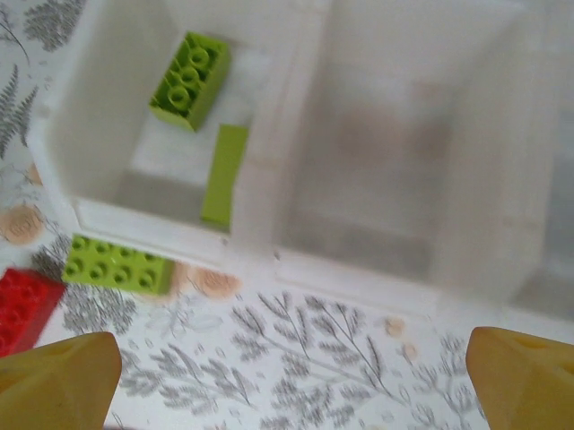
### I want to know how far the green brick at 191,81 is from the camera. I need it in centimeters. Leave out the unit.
24.6

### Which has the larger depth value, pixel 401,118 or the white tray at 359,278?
pixel 401,118

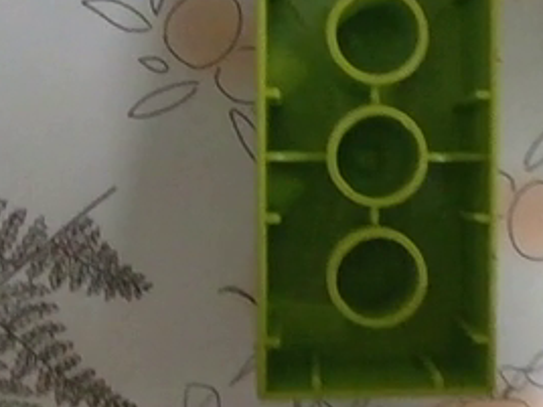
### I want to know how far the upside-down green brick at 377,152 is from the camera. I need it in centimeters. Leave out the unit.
11.3

